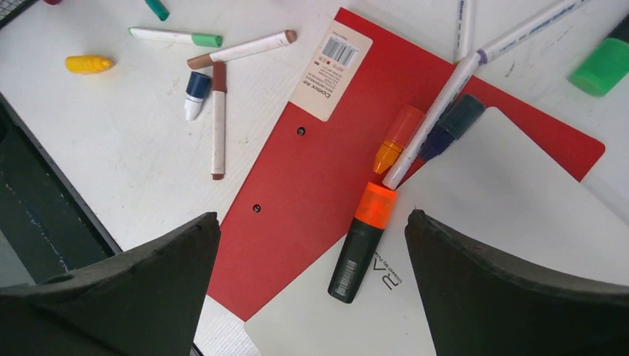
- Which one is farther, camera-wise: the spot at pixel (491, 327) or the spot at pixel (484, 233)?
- The spot at pixel (484, 233).
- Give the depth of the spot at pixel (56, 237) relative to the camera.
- Around 0.431 metres.
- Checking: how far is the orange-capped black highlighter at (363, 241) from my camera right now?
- Around 0.264 metres.
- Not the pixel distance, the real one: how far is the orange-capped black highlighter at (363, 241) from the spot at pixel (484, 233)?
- Around 0.095 metres.
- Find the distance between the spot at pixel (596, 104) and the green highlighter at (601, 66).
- Around 0.029 metres.
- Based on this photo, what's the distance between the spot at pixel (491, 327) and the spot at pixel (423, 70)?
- Around 0.225 metres.
